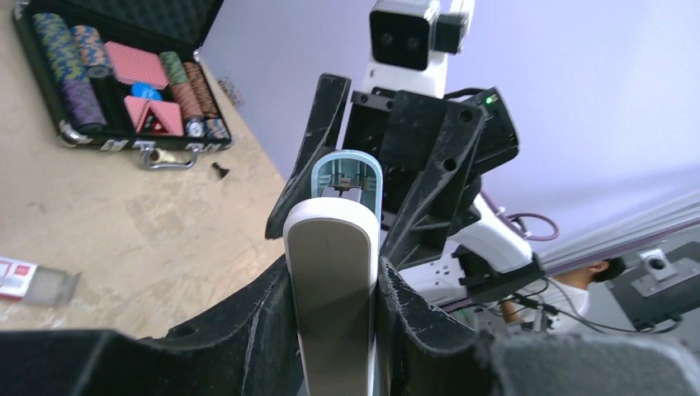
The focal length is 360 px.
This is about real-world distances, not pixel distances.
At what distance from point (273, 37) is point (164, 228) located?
0.471 metres

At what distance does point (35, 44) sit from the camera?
0.470 metres

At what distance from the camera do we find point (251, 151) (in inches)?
32.00

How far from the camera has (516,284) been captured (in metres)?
0.504

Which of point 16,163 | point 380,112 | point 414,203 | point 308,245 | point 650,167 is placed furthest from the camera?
point 650,167

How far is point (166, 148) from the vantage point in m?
0.586

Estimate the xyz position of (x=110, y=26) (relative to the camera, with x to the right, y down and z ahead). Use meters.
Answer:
(-0.407, -0.289, 0.582)

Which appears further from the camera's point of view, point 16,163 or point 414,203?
point 16,163

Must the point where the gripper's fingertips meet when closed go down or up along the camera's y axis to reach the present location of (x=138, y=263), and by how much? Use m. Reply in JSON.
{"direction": "down", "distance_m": 0.063}

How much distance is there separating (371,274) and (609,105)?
2.642ft

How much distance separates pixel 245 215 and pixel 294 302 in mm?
623

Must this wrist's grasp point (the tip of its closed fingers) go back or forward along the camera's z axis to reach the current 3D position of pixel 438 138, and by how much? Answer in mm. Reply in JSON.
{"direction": "forward", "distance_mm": 71}

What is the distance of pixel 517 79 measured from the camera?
2.363 feet

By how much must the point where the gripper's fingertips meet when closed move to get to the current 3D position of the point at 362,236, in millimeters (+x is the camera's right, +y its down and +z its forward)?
(10, -14, -45)

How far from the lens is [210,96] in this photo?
721 mm

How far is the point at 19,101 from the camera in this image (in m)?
0.451

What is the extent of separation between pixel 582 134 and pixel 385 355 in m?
0.811

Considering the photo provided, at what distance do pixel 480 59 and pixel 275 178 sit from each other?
521mm

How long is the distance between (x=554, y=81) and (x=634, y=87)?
146mm

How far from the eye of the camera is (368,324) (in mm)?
124

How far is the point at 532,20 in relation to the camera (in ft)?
2.213

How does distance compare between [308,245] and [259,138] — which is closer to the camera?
[308,245]

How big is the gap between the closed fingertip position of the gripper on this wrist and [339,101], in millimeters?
126

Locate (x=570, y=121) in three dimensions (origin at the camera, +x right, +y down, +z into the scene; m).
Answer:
(0.446, -0.165, 0.729)

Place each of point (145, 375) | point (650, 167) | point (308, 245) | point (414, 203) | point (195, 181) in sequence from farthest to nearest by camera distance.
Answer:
1. point (650, 167)
2. point (195, 181)
3. point (414, 203)
4. point (308, 245)
5. point (145, 375)

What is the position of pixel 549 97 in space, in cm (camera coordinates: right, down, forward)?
(39.6, -21.1, 72.0)

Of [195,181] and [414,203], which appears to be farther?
[195,181]
